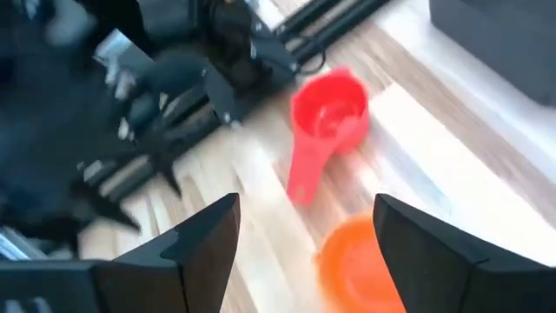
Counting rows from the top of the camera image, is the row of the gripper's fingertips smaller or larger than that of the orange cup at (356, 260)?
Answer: The row number is smaller for the gripper's fingertips.
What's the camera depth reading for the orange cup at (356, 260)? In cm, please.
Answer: Somewhere near 26 cm.
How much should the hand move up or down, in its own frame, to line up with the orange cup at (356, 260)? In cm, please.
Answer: Moving 13 cm down aligns it.
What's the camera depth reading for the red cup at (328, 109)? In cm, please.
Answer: Roughly 33 cm.
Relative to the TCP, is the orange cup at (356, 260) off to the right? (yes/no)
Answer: yes
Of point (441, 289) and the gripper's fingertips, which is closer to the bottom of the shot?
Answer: Point (441, 289) is nearer the bottom of the shot than the gripper's fingertips.
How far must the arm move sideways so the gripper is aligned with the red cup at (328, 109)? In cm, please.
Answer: Maybe 5 cm right.
